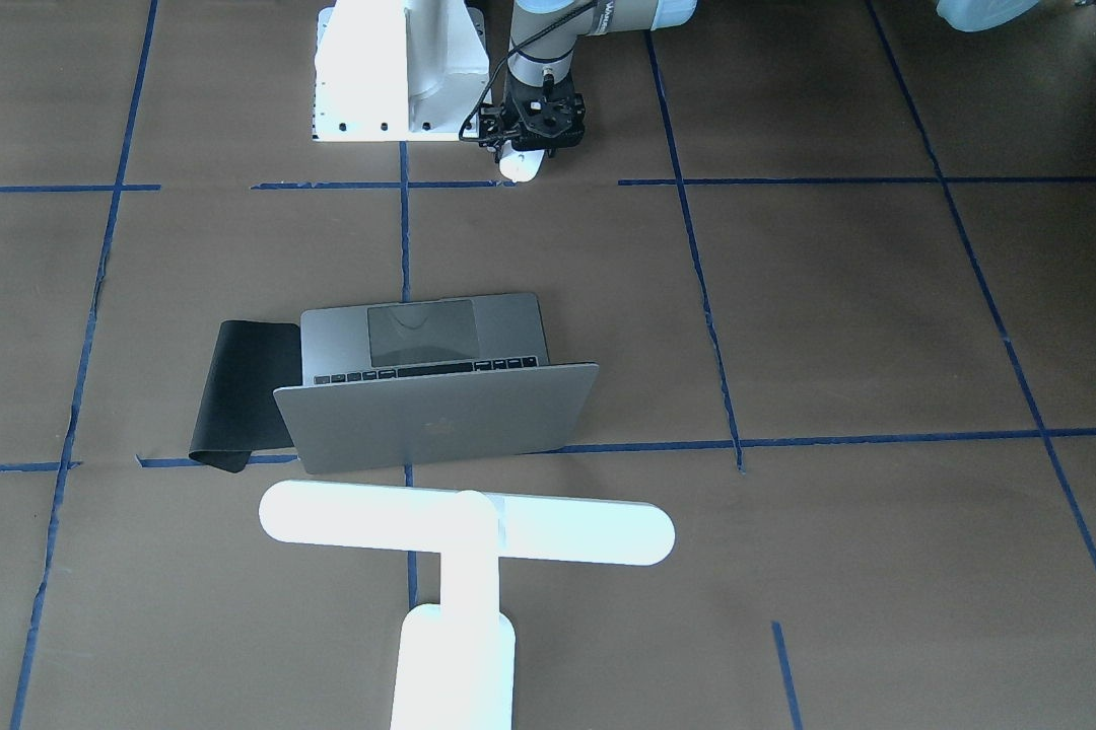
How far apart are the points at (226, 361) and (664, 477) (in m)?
0.546
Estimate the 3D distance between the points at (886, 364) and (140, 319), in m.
0.966
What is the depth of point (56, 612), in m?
0.749
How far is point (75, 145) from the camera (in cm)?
100.4
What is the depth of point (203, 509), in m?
0.799
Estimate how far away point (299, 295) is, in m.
0.917
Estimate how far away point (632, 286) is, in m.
0.947
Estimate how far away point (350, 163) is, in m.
1.012
